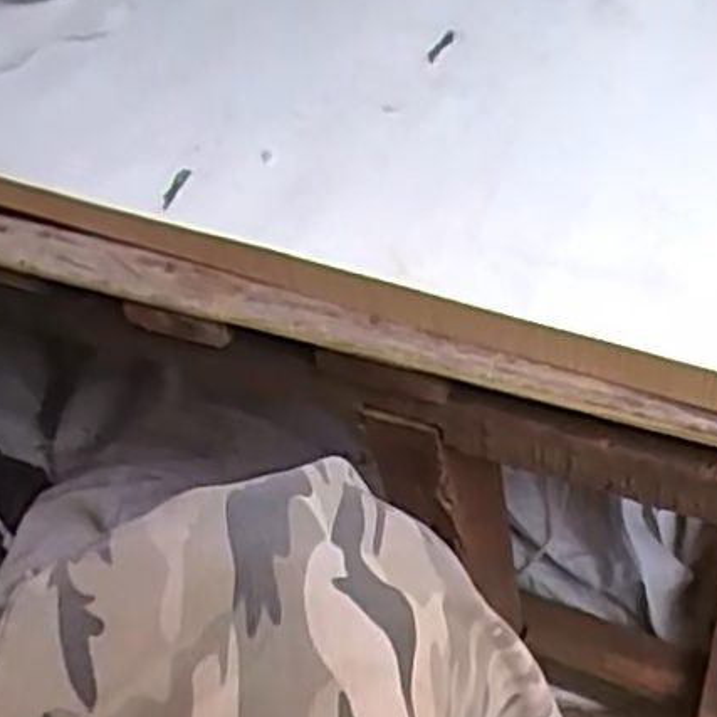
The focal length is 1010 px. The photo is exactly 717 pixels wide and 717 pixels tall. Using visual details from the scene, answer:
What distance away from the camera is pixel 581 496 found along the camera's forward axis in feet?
2.574

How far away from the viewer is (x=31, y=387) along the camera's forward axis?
94.4cm

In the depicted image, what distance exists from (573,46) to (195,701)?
0.374m

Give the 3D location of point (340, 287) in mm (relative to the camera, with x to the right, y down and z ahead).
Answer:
(-8, -30, 428)

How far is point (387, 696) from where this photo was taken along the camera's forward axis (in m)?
0.269

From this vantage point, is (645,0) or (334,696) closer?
(334,696)

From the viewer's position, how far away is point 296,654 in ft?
0.875

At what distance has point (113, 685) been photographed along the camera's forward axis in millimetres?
274

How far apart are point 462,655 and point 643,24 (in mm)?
346

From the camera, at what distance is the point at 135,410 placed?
2.997 feet

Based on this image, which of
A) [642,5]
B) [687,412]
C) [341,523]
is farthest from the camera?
[642,5]

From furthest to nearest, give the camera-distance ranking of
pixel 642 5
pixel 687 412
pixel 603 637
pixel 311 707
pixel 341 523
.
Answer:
pixel 603 637 > pixel 642 5 > pixel 687 412 > pixel 341 523 > pixel 311 707

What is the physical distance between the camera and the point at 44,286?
49.6 centimetres

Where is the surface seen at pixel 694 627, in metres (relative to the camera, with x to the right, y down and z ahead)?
(0.249, 0.198, 0.751)

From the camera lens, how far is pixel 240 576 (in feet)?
0.910

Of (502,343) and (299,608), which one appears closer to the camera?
(299,608)

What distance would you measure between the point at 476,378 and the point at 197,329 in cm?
13.7

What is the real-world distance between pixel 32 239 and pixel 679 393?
312 millimetres

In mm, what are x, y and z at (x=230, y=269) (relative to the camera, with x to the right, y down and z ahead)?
(-57, -40, 455)

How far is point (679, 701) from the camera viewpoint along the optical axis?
2.294 feet

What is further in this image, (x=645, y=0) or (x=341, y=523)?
(x=645, y=0)

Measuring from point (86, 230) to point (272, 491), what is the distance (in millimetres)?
233

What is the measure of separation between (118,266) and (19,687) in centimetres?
23.3
